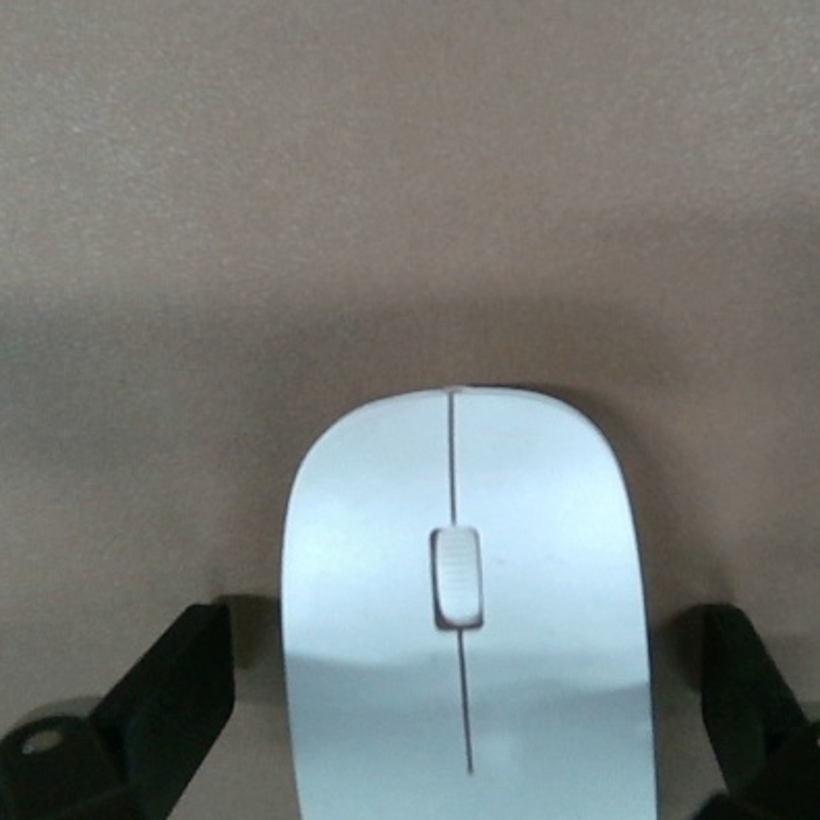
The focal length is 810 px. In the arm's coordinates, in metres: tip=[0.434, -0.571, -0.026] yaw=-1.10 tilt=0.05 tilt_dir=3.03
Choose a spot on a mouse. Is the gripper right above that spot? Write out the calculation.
Mouse: pixel (466, 647)
Where the gripper would land: (467, 654)
Offset right in the picture: about 0.004 m
Offset up in the picture: about 0.024 m
Picture right, in the arm's axes = (cos(yaw), sin(yaw)) = (cos(-1.10), sin(-1.10)) = (0.454, -0.891)
Picture up, in the arm's axes = (-sin(yaw), cos(yaw)) = (0.891, 0.454)
Move = offset right * picture right + offset up * picture up = 0.004 * (0.454, -0.891) + 0.024 * (0.891, 0.454) = (0.023, 0.007) m
Target = tip + move = (0.434, -0.571) + (0.023, 0.007) = (0.457, -0.564) m
Distance to move = sqrt(0.023^2 + 0.007^2) = 0.024 m
Lined up (within 0.02 m)? 0.024 >= 0.02, so no
